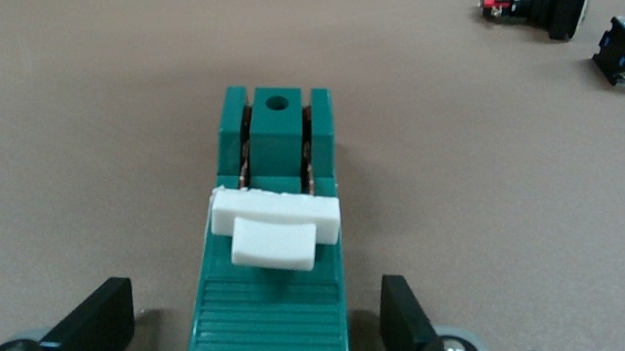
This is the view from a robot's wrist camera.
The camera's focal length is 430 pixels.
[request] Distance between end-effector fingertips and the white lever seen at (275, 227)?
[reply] Approximately 58 mm.
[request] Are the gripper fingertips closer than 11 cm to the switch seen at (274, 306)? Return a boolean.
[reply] True
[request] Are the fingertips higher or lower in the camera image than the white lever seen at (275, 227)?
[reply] Lower.
